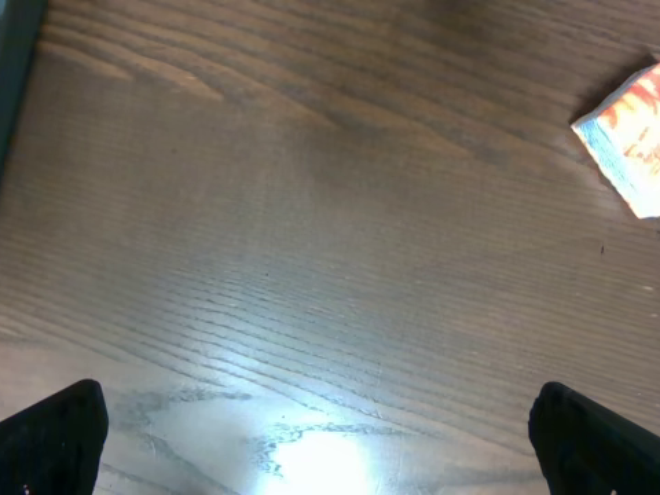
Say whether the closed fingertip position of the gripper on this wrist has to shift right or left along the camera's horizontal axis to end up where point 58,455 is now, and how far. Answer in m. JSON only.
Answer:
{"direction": "left", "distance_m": 0.045}

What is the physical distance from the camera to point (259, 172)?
0.29 meters

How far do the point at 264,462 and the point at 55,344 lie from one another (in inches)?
6.40

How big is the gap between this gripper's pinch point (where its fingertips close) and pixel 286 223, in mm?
201

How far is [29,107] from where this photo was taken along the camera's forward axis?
28.2 cm

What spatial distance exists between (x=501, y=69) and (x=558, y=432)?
0.834ft

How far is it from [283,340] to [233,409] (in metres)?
0.06

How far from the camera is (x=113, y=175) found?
28.6 centimetres

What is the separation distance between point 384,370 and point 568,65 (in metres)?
0.23

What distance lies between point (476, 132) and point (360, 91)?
0.08m

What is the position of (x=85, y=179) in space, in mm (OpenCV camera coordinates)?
(-160, -44, 286)

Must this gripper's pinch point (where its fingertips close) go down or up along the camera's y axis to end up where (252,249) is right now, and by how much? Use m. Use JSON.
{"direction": "up", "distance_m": 0.033}

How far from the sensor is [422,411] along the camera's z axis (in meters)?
0.30

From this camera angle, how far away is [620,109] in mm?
255

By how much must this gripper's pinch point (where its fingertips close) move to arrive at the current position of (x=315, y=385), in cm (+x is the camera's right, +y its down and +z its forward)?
(-0.6, 5.8, 20.2)

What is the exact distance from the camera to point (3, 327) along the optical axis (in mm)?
292

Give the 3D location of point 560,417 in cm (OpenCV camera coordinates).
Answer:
(4.3, 3.2, 8.5)

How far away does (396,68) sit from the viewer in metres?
0.28

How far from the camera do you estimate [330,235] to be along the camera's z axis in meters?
0.29

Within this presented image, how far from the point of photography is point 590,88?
0.932 ft

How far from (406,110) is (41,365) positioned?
0.30 meters

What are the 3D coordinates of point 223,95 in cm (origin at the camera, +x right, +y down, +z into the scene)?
(-6.8, -9.7, 28.2)
